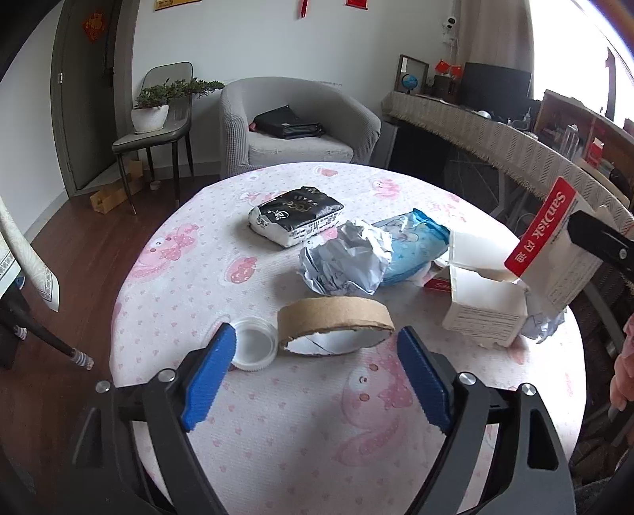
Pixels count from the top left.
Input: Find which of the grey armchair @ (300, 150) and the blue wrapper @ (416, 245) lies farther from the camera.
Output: grey armchair
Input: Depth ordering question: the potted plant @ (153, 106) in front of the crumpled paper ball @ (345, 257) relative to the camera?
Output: No.
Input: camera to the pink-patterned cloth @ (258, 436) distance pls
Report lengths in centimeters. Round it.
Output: 9
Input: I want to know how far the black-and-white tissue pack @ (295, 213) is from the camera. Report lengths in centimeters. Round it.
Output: 20
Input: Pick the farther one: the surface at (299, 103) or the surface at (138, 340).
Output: surface at (299, 103)
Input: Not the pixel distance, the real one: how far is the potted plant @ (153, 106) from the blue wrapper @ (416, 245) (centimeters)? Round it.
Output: 132
